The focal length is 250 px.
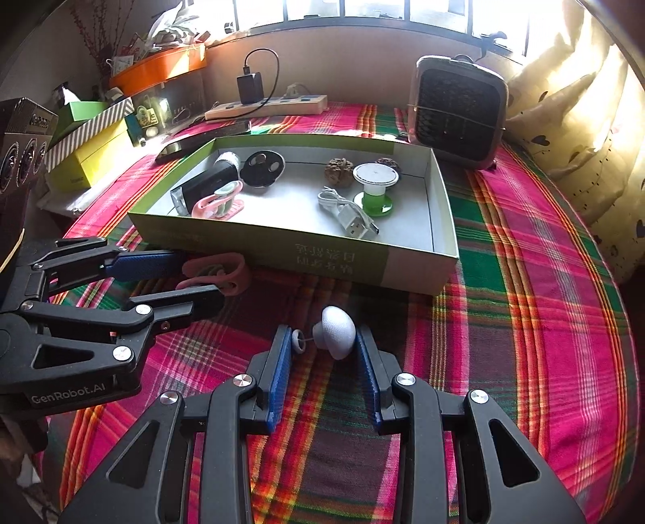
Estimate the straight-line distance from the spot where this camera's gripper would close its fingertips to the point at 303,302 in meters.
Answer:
0.026

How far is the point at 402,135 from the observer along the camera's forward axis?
11.80 inches

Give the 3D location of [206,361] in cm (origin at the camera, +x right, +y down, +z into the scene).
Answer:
(-6.3, 5.1, 12.1)

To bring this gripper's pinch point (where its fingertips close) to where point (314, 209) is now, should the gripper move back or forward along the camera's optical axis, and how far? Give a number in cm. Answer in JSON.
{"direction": "forward", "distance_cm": 6.7}

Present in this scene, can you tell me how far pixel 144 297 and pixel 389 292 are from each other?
0.133 metres

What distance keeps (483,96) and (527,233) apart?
0.500 ft

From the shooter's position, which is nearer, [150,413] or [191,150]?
[150,413]

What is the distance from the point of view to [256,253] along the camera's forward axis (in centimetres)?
15.1

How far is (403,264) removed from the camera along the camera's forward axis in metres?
0.127

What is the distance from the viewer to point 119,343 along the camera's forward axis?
0.067 m

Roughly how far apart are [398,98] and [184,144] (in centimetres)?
44.5

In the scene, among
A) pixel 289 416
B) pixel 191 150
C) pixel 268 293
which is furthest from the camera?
pixel 191 150

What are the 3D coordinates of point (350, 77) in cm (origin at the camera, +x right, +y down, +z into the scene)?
(6.7, -43.1, 43.2)

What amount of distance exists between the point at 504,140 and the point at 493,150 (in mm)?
286

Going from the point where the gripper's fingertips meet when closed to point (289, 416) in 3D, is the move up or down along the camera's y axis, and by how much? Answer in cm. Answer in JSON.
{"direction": "down", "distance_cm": 3.3}

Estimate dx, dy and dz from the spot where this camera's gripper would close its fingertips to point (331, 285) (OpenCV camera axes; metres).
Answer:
(0.005, -0.027, 0.022)

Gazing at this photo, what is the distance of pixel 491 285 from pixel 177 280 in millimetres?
223

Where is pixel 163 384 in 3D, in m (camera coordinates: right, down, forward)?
(-0.090, 0.065, 0.111)

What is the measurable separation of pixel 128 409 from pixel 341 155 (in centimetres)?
27.6

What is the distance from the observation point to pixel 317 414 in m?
0.104

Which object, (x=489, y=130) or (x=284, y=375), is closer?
(x=284, y=375)

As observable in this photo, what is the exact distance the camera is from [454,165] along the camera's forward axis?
251mm

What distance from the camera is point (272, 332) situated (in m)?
0.132

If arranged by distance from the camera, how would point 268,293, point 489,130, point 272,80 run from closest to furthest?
point 268,293 < point 489,130 < point 272,80

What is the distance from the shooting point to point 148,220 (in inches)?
6.09

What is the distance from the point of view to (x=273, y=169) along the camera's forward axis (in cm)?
21.4
